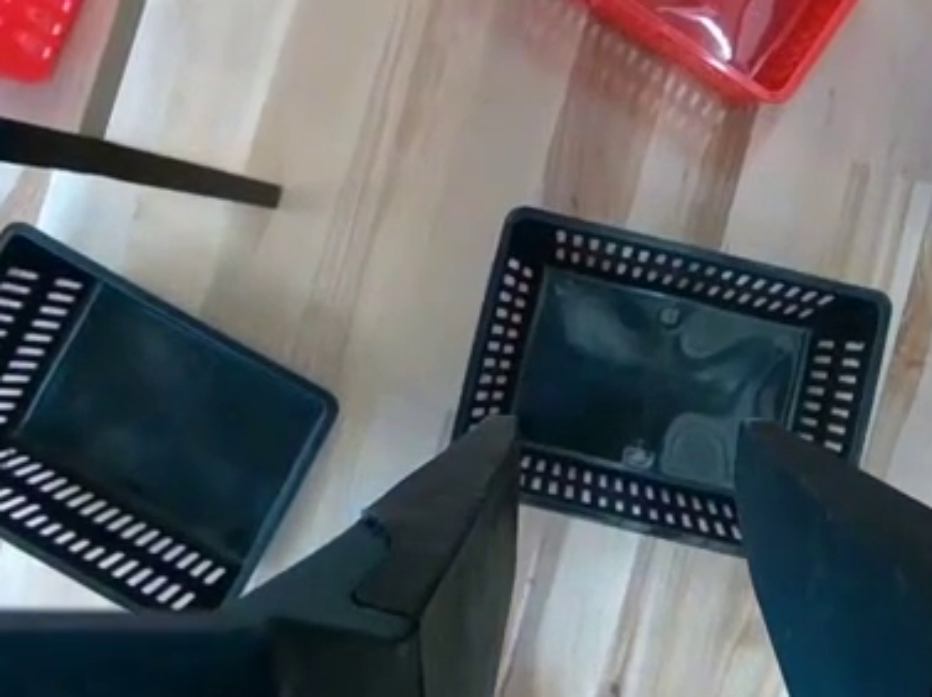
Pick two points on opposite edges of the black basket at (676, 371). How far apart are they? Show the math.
Real span ≈ 11.4 cm
Opposite edges: (635, 529), (702, 250)
Span in the image = √((702 − 635)² + (529 − 250)²) = 287 px
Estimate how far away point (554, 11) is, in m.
0.379
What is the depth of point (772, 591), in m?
0.092
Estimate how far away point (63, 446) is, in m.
0.371
